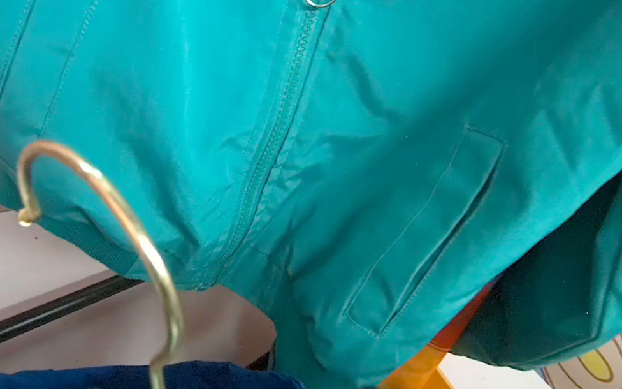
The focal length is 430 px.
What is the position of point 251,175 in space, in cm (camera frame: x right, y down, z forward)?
(-3.9, -1.2, 26.7)

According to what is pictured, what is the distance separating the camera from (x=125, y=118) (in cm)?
20.5

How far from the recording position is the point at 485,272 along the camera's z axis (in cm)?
23.1

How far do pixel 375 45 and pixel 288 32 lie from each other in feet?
0.158

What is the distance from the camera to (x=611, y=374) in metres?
0.706

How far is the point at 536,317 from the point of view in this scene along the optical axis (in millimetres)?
265

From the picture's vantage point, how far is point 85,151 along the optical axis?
204mm

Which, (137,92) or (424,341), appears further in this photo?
(424,341)

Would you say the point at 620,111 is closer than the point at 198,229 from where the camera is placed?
Yes

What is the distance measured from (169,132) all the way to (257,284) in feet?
0.500

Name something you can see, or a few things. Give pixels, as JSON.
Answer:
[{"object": "gold hook", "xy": [163, 271]}]

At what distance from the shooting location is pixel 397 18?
235 millimetres

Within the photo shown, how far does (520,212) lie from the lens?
0.705 feet

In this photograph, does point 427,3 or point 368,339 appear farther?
point 368,339

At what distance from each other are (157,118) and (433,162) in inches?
5.83

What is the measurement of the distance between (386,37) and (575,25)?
0.081 metres

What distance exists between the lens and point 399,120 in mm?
264

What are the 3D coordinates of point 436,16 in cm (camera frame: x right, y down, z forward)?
(6.2, -8.7, 23.3)
